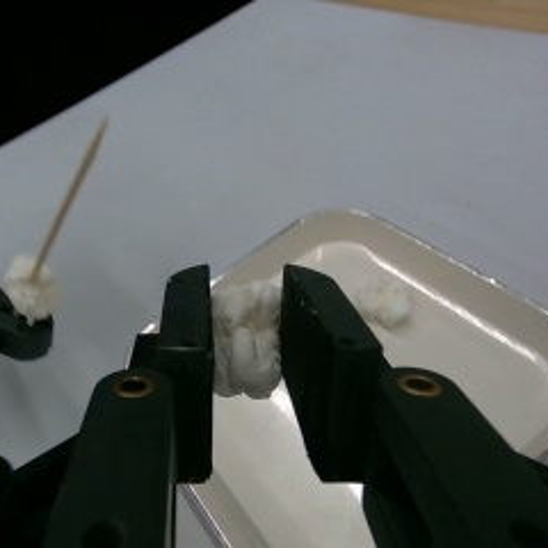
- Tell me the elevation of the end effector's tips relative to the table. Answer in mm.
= 114
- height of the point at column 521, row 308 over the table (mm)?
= 16
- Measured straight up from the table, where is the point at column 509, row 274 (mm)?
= 0
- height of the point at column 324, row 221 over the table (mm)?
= 15
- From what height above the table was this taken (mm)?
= 198
